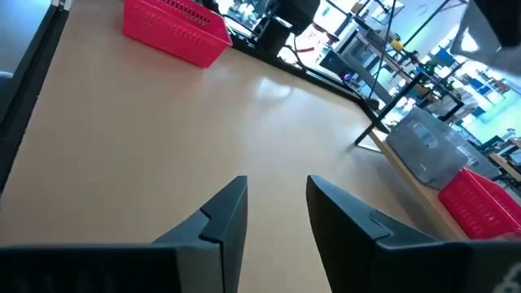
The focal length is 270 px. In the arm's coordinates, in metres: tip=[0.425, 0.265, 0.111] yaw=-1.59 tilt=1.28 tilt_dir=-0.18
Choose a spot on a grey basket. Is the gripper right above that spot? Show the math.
Grey basket: pixel (435, 151)
Going straight down, the gripper lands: below the image
Offset right in the image ≈ 0.350 m
Offset up in the image ≈ 0.274 m
Image right, in the arm's axes = (cos(yaw), sin(yaw)) = (cos(-1.59), sin(-1.59)) = (-0.019, -1.000)
Image up, in the arm's axes = (-sin(yaw), cos(yaw)) = (1.000, -0.019)
Move = offset right × image right + offset up × image up = 0.350 × (-0.019, -1.000) + 0.274 × (1.000, -0.019) = (0.267, -0.355) m
Target = tip + move = (0.425, 0.265) + (0.267, -0.355) = (0.692, -0.090) m
Distance to move = √(0.267² + (-0.355)²) = 0.444 m
Lined up (within 0.02 m)? 0.444 ≥ 0.02, so no
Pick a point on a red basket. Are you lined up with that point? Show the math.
Red basket: pixel (172, 24)
Going straight down, the gripper lands: below the image
Offset right in the image ≈ -0.106 m
Offset up in the image ≈ 0.298 m
Image right, in the arm's axes = (cos(yaw), sin(yaw)) = (cos(-1.59), sin(-1.59)) = (-0.019, -1.000)
Image up, in the arm's axes = (-sin(yaw), cos(yaw)) = (1.000, -0.019)
Move = offset right × image right + offset up × image up = -0.106 × (-0.019, -1.000) + 0.298 × (1.000, -0.019) = (0.300, 0.100) m
Target = tip + move = (0.425, 0.265) + (0.300, 0.100) = (0.725, 0.365) m
Distance to move = √(0.300² + 0.100²) = 0.316 m
Lined up (within 0.02 m)? 0.316 ≥ 0.02, so no
